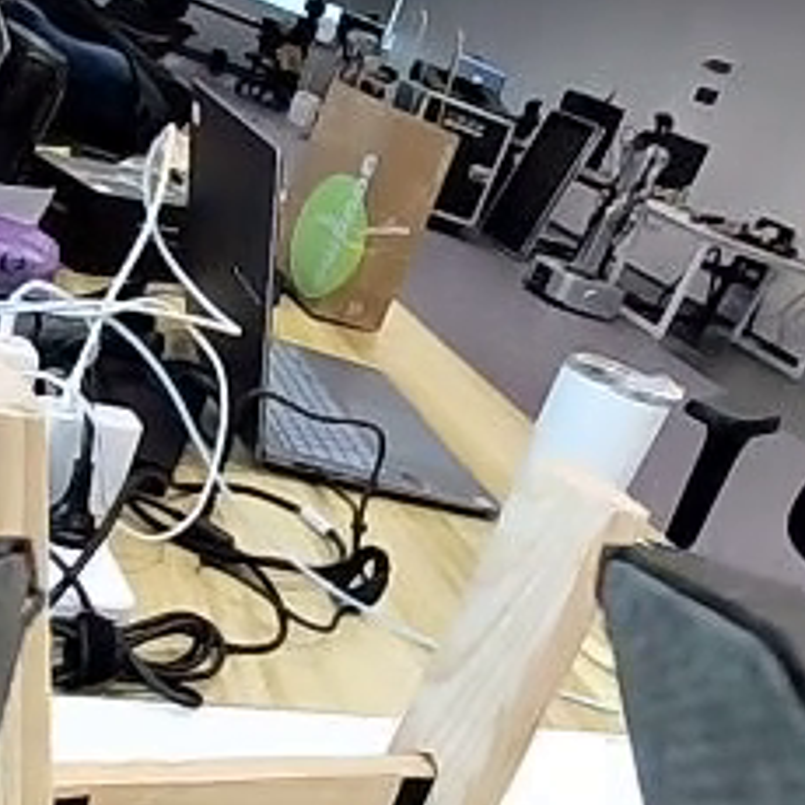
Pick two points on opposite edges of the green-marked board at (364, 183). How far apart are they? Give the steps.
Real span ≈ 25.6 cm
Edges: (311, 309), (395, 112)
Apparent span = √((395 - 311)² + (309 - 112)²) = 214 px
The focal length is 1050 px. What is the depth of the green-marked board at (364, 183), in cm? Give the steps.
Distance = focal length × real span / apparent span = 1050 × 25.6 / 214 = 125.6 cm
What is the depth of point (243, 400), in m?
0.71
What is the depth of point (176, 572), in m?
0.66
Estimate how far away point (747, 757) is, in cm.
7.2
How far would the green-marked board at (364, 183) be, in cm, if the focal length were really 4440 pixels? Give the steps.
Distance = focal length × real span / apparent span = 4440 × 25.6 / 214 = 531.1 cm
